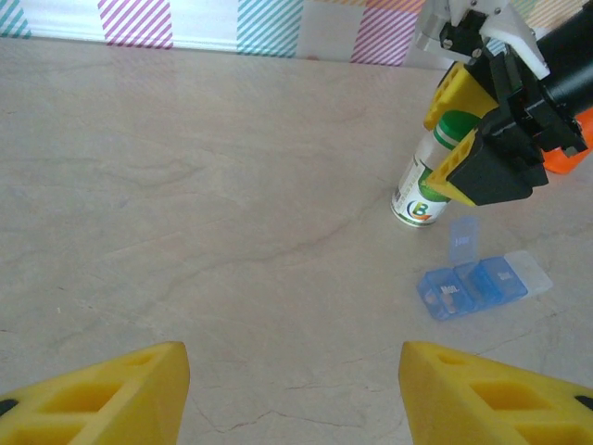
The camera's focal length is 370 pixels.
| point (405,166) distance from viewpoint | 41.7 cm |
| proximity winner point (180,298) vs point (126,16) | point (180,298) |
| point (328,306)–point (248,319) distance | 6.4 cm |
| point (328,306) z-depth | 29.0 cm |
